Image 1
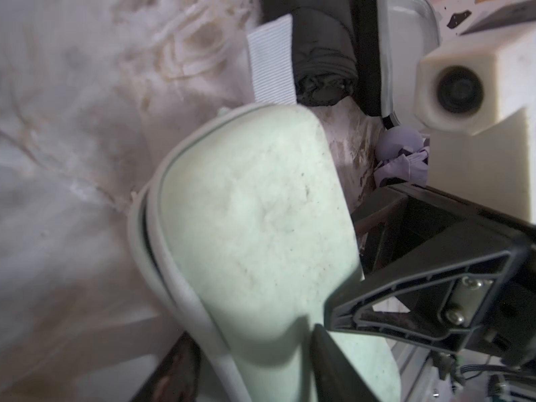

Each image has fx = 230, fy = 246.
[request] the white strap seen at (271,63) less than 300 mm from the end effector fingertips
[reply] yes
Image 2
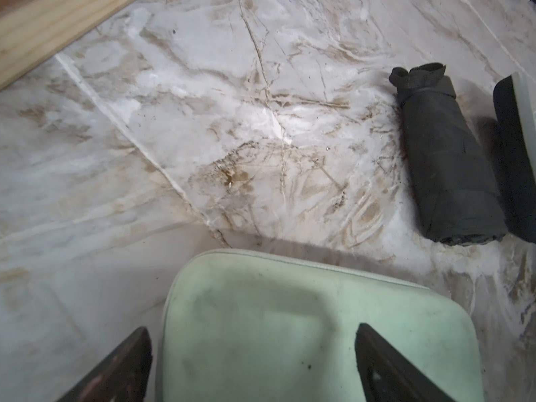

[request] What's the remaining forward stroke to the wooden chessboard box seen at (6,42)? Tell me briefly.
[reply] 83 mm more.
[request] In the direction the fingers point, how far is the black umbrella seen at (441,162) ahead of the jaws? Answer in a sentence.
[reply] I'd say 114 mm.
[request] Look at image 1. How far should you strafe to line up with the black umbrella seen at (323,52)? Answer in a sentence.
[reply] It comes to 39 mm to the right.
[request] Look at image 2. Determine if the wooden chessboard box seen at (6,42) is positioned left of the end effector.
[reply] yes
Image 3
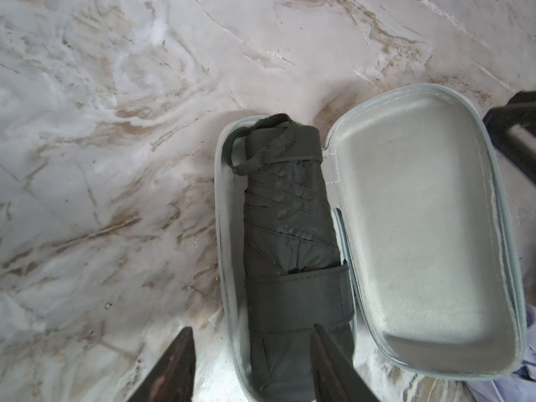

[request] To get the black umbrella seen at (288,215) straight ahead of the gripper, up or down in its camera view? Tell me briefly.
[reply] Looks like up.
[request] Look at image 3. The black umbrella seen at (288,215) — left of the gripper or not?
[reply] no
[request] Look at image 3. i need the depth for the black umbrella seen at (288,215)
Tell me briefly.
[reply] About 141 mm from the camera.
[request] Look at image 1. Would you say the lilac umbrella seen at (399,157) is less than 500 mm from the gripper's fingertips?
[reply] yes
